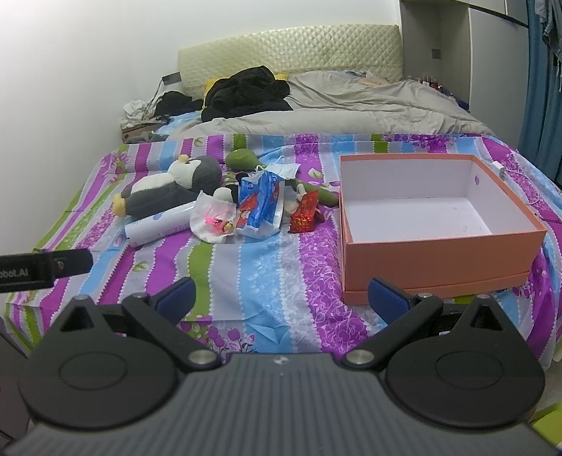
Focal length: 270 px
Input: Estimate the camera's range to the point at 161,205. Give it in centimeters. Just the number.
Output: 62.7
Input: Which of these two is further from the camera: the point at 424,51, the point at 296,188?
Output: point at 424,51
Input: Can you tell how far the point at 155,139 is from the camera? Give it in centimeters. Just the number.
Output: 112.8
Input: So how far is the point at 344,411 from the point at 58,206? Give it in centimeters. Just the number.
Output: 167.6
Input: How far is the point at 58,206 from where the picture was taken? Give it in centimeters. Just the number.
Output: 113.2
